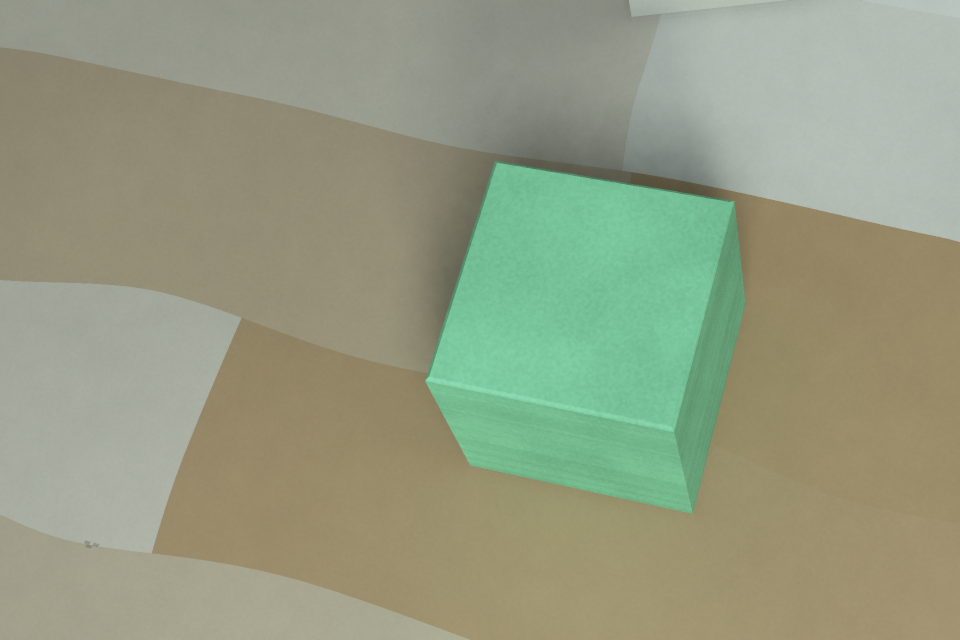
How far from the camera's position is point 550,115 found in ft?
1.330

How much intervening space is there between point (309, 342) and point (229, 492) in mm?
37

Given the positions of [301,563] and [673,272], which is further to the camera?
[301,563]

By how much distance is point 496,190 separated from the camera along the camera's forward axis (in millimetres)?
346

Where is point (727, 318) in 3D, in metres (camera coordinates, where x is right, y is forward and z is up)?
(0.049, 0.356, 0.000)

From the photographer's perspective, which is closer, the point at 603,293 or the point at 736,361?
the point at 603,293

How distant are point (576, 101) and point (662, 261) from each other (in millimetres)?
83

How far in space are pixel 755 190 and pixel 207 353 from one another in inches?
4.89

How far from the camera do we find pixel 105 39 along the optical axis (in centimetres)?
43.7

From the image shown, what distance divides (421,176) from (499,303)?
77 millimetres

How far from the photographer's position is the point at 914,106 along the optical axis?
390 millimetres

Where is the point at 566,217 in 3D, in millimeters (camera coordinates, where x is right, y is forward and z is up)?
(16, 340, 19)

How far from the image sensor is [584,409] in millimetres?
324

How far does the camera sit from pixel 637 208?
0.339m

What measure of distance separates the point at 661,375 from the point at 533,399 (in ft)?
0.077

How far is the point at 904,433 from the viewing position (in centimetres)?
36.0

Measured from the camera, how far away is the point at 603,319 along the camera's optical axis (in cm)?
33.0

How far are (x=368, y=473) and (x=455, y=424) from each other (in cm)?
3.4

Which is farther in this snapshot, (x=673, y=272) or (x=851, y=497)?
(x=851, y=497)

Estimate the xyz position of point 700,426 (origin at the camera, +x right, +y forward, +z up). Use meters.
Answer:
(0.042, 0.348, -0.021)

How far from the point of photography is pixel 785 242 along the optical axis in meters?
0.382
